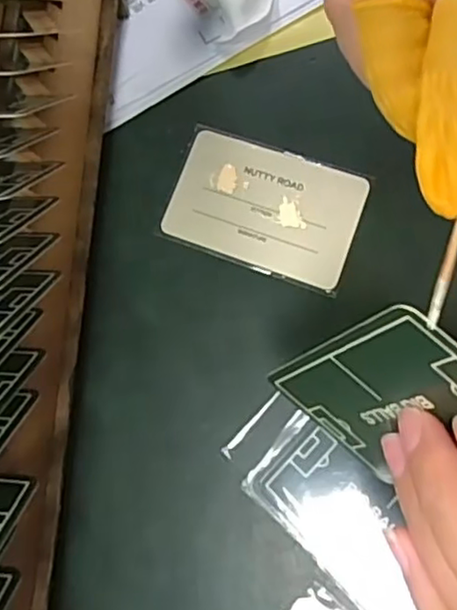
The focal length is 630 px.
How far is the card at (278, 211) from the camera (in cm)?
29.3
